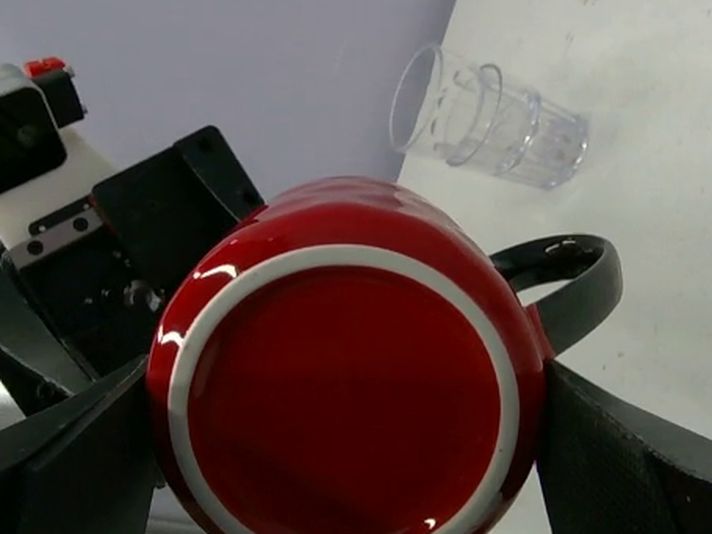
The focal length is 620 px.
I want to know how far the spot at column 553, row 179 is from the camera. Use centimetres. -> 49.5
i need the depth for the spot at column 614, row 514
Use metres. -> 0.097
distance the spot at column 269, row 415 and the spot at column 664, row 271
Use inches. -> 13.2
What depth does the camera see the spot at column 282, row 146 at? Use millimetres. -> 824
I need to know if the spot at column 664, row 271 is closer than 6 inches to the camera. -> no
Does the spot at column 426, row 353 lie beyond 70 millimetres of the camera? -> yes
